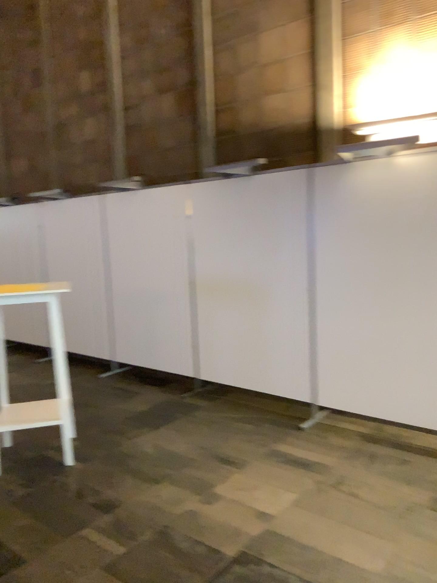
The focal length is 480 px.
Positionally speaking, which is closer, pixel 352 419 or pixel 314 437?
pixel 314 437

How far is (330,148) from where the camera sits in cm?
365

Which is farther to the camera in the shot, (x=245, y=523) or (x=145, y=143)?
(x=145, y=143)

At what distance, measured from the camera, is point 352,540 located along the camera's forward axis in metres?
2.32

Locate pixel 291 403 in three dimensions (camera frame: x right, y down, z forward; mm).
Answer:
(607, 956, 4074)

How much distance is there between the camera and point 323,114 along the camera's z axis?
3.68 meters

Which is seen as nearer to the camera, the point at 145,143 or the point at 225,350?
the point at 225,350

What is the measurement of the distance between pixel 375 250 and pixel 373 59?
4.46 feet

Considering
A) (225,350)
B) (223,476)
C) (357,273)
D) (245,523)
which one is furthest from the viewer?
(225,350)

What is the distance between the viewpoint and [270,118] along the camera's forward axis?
13.1ft

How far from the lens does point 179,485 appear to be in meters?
2.88

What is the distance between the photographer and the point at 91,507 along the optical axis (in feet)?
8.79

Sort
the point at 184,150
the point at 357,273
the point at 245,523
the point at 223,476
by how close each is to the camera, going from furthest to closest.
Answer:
the point at 184,150 > the point at 357,273 > the point at 223,476 > the point at 245,523

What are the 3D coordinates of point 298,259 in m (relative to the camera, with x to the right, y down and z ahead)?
(0.60, -0.23, 3.71)

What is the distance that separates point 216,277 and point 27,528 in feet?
7.88

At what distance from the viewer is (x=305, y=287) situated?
145 inches

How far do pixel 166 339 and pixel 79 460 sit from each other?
170 centimetres

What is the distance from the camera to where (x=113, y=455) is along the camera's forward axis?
3.29m

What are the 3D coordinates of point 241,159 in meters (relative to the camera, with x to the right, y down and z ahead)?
(0.19, -1.14, 4.23)

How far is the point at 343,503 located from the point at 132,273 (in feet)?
10.1

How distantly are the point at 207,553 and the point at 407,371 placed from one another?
5.93ft

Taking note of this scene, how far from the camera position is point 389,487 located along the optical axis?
2.76 meters

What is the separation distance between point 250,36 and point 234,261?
6.13ft
